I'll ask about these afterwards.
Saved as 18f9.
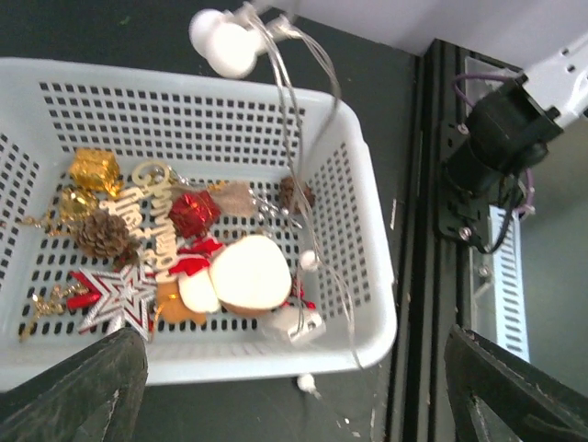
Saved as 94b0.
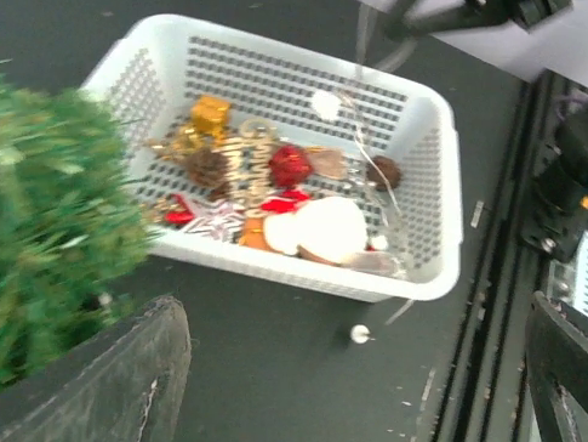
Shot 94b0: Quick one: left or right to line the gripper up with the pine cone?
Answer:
left
